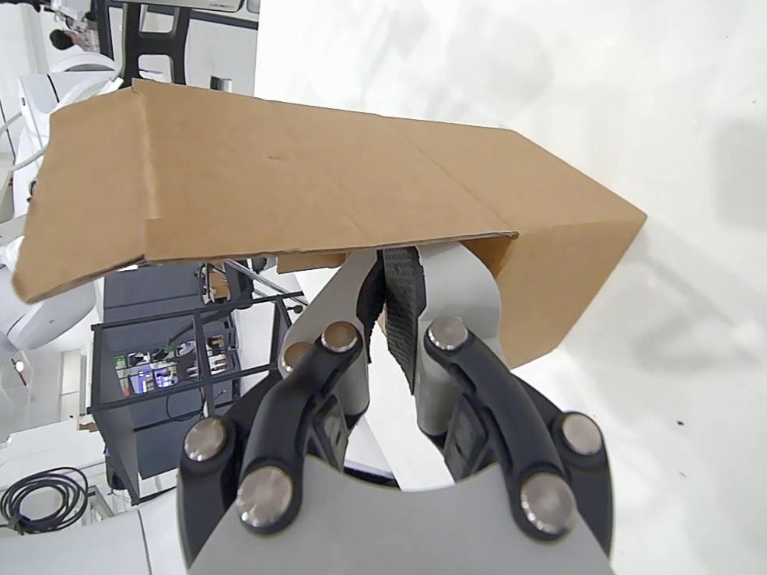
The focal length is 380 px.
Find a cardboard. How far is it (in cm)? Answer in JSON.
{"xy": [155, 173], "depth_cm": 7.6}
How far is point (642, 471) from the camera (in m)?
0.152
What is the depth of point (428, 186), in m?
0.110
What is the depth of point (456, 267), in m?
0.095
